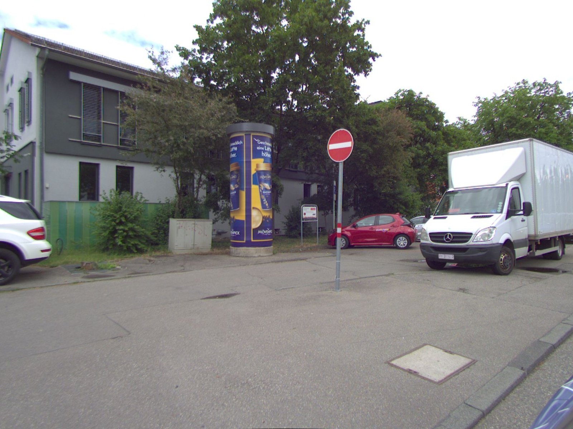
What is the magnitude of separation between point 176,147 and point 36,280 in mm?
5118

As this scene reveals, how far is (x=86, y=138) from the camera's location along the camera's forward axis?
16.0 m

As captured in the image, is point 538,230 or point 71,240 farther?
point 71,240

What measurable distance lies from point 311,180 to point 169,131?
12051 mm

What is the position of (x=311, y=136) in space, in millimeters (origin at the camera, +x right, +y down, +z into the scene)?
(1058, -3271, 15391)

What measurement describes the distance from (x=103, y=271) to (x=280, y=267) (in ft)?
14.7

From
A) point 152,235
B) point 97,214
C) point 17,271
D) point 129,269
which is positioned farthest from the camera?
point 152,235

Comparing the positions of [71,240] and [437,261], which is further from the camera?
[71,240]

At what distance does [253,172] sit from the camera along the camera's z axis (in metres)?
11.4

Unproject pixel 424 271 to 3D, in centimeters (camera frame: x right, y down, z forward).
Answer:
(328, 131, 843)

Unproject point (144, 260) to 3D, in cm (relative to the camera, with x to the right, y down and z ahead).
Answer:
(-413, 128, 1038)

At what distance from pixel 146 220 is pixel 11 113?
430 inches

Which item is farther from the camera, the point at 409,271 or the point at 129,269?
the point at 129,269

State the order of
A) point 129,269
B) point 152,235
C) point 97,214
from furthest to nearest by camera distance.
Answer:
point 152,235 → point 97,214 → point 129,269

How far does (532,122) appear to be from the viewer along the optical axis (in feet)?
132

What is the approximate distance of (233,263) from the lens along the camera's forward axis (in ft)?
32.8

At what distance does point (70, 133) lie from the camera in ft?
48.4

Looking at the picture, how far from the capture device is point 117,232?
1144 cm

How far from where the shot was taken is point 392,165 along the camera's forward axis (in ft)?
61.8

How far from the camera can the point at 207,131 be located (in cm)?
1210

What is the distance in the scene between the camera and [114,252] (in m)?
11.4

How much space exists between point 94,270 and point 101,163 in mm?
8382

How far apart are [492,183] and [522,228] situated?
1.30m
